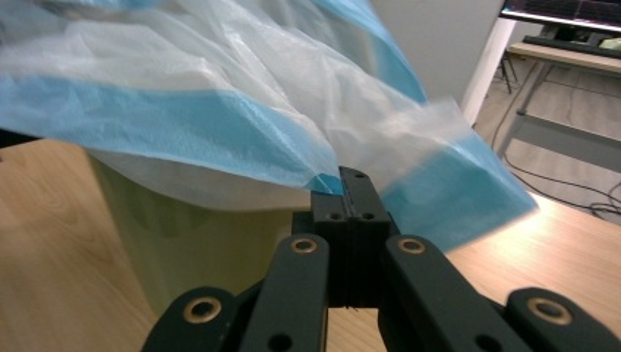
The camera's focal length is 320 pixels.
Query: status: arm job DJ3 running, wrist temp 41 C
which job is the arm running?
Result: The arm is running job DJ3.
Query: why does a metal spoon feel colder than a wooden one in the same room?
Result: Metal conducts heat away from your hand faster than wood does.
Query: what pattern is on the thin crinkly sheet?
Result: wide blue and white stripes
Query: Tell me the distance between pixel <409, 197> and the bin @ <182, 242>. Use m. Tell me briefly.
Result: The distance of pixel <409, 197> from the bin @ <182, 242> is about 0.134 m.
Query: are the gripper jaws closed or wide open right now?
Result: The gripper jaws are closed.
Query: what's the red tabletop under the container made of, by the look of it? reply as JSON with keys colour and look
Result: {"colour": "light brown, not red", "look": "wood grain"}
